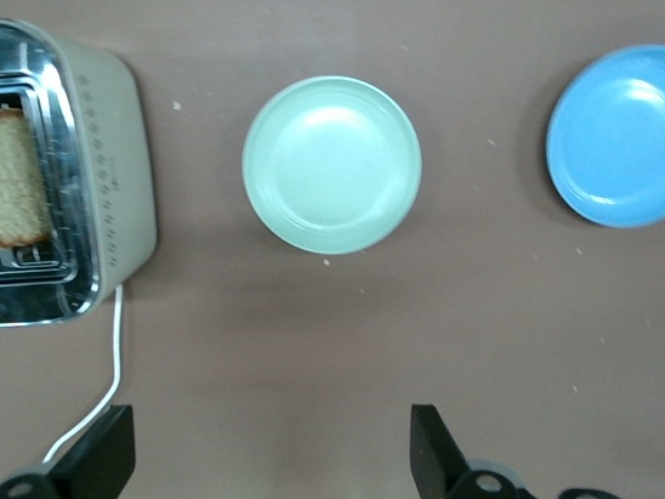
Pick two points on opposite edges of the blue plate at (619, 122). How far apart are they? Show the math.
Actual size ≈ 19.6 cm
Opposite edges: (617, 51), (617, 226)
Apparent size = 226 − 51 = 175 px
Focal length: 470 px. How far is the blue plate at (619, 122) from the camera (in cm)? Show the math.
Distance from the camera = focal length × actual size ÷ apparent size = 470 × 19.6 ÷ 175 = 52.6 cm
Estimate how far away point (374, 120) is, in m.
0.529
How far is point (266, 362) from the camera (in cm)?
61.3
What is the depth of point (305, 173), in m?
0.548
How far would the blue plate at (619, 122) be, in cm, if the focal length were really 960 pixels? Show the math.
Distance from the camera = focal length × actual size ÷ apparent size = 960 × 19.6 ÷ 175 = 107.5 cm
